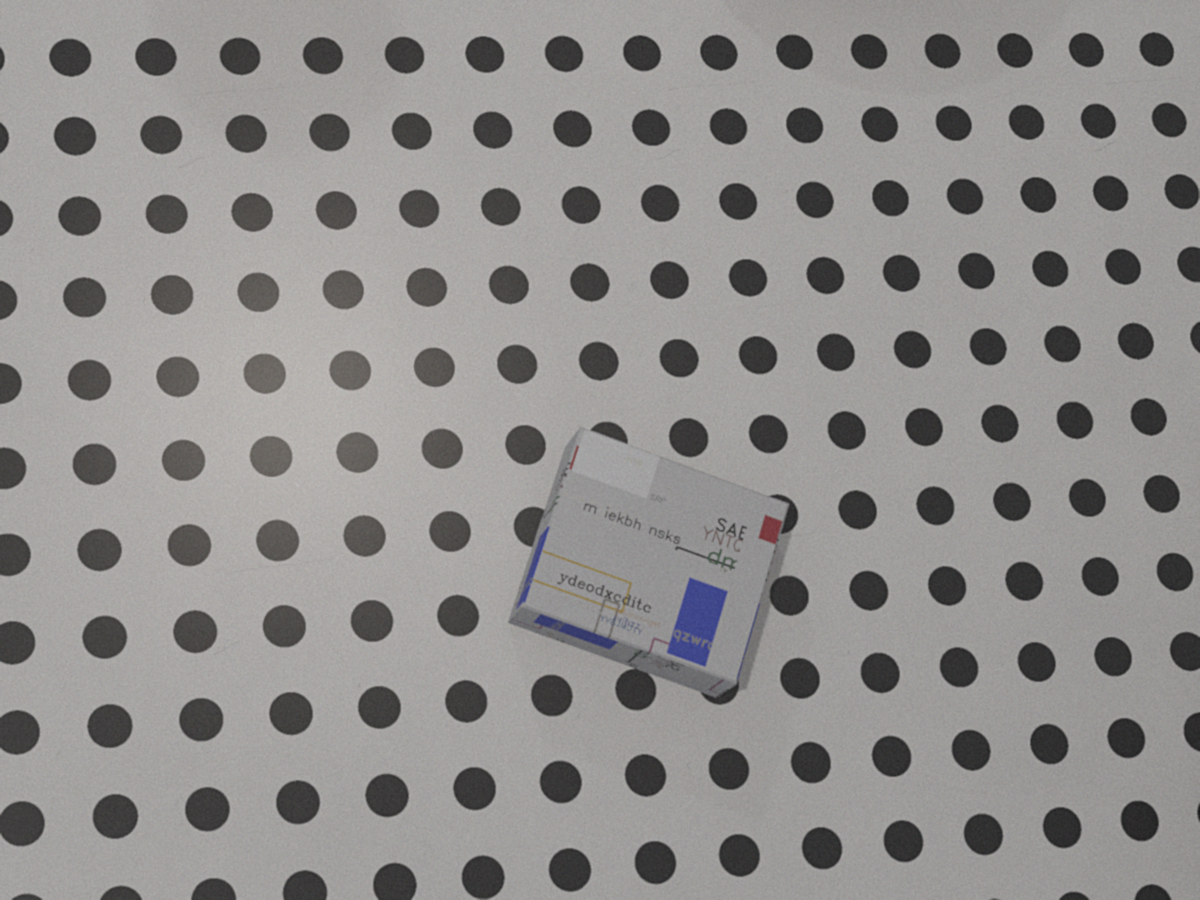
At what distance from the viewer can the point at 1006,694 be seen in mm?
979

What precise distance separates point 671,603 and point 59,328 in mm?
245

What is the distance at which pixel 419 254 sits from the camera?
3.202 feet

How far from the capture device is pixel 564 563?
0.925 meters

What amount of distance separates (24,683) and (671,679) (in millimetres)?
233

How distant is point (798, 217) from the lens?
39.99 inches

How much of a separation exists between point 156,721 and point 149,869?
5.2 cm

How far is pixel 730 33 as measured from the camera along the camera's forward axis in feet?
3.385

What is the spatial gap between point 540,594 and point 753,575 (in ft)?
0.263

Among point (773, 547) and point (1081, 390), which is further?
point (1081, 390)

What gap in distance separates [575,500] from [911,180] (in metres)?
0.209

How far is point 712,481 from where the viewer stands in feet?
3.103

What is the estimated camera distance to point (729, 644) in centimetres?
93.0

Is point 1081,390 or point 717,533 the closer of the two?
point 717,533

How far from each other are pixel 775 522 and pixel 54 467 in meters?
0.263

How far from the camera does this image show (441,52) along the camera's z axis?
100.1cm

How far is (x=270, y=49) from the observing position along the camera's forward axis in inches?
38.81

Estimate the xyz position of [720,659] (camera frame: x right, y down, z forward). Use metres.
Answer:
(0.044, 0.076, 0.928)

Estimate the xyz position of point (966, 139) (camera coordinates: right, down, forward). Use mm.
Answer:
(149, -126, 1042)

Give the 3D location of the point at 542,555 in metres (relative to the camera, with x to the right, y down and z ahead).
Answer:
(-0.021, 0.038, 0.924)
